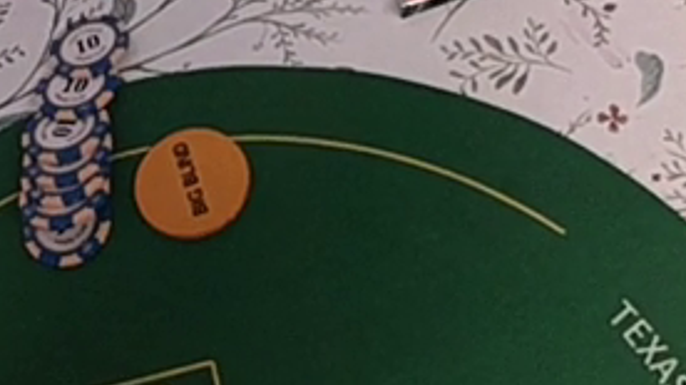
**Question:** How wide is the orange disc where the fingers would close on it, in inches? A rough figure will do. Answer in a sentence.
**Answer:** It's about 2 inches across.

